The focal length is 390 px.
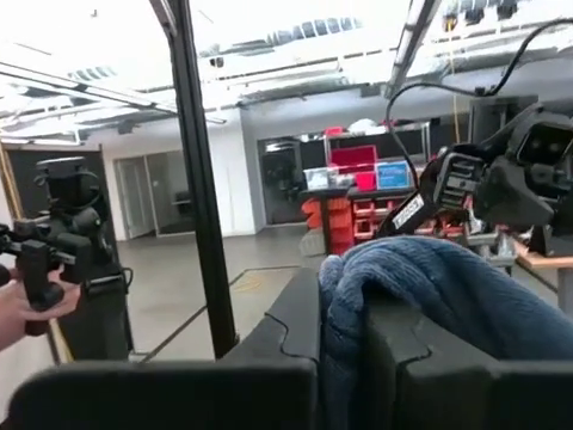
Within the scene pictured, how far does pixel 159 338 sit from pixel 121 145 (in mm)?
3386

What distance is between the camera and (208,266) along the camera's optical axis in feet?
2.173

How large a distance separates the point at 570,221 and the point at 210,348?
3.027m

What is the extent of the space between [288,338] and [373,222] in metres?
2.239

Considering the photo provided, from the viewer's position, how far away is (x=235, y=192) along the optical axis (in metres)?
6.062

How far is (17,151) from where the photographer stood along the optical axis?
2.338m

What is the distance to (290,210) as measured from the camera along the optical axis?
594.8 centimetres

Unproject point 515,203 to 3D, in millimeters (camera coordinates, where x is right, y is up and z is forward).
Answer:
(217, 11, 358)

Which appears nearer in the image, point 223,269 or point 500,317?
point 500,317

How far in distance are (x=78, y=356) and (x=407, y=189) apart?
7.593ft

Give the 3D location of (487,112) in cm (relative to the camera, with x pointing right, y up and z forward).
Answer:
(24.0, 12.2, 45.2)

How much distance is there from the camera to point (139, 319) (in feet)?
12.247

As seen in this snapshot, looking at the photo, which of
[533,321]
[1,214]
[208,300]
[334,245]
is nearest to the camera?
[533,321]

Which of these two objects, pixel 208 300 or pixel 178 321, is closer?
pixel 208 300

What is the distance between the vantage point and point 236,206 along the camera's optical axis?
6.081 metres

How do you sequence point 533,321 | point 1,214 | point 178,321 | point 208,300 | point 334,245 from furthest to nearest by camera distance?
point 178,321 → point 334,245 → point 1,214 → point 208,300 → point 533,321

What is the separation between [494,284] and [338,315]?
0.039 m

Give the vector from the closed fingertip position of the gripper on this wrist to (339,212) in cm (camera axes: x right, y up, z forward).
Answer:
(35.0, 3.9, 250.1)

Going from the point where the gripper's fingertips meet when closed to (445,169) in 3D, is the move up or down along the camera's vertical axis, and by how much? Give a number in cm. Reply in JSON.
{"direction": "up", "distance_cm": 6.7}

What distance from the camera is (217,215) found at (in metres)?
0.667

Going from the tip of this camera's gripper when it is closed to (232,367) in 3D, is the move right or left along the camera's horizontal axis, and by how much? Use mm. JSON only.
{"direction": "left", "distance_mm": 17}

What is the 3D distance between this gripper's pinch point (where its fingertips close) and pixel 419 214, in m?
0.514

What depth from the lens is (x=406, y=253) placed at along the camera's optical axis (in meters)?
0.091

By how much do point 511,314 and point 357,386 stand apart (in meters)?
0.041

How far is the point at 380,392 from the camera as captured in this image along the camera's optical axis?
67mm

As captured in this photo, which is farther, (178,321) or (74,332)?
(178,321)

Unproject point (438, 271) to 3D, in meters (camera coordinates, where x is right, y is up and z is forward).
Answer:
(0.036, -0.014, 0.090)
